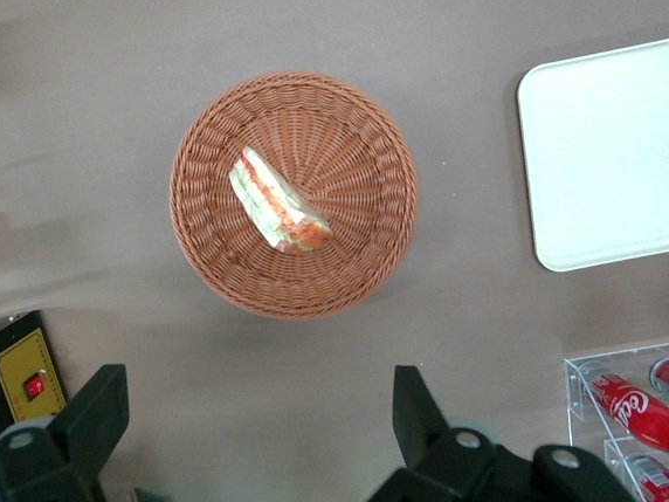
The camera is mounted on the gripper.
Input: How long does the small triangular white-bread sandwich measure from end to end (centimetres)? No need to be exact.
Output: That's around 13 centimeters.
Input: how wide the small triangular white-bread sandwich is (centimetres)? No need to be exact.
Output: About 5 centimeters.
